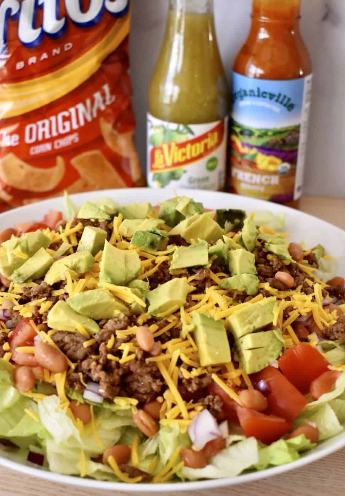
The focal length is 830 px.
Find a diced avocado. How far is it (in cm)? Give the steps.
Pixel: (96, 304)
Edge pixels: (67, 301), (126, 307)
Size in pixels = sqrt((126 - 67)^2 + (307 - 301)^2) = 59 px
Physical size ≈ 2.8 cm
Depth = focal length * physical size / size in pixels = 830 * 2.8 / 59 = 39.4 cm
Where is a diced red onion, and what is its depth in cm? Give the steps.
Pixel: (203, 429)
Edge pixels: (197, 450), (208, 410)
Size in pixels = sqrt((208 - 197)^2 + (450 - 410)^2) = 41 px
Physical size ≈ 1.8 cm
Depth = focal length * physical size / size in pixels = 830 * 1.8 / 41 = 36.4 cm
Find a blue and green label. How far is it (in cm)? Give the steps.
Pixel: (268, 137)
Edge pixels: (266, 199), (272, 80)
Size in pixels = sqrt((272 - 266)^2 + (199 - 80)^2) = 119 px
Physical size ≈ 7.8 cm
Depth = focal length * physical size / size in pixels = 830 * 7.8 / 119 = 54.4 cm
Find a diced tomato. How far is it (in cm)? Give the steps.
Pixel: (280, 393)
Edge pixels: (262, 370), (297, 415)
Size in pixels = sqrt((297 - 262)^2 + (415 - 370)^2) = 57 px
Physical size ≈ 2.5 cm
Depth = focal length * physical size / size in pixels = 830 * 2.5 / 57 = 36.4 cm
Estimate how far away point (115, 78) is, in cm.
57.6
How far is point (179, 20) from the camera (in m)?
0.532
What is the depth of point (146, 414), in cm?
36.2
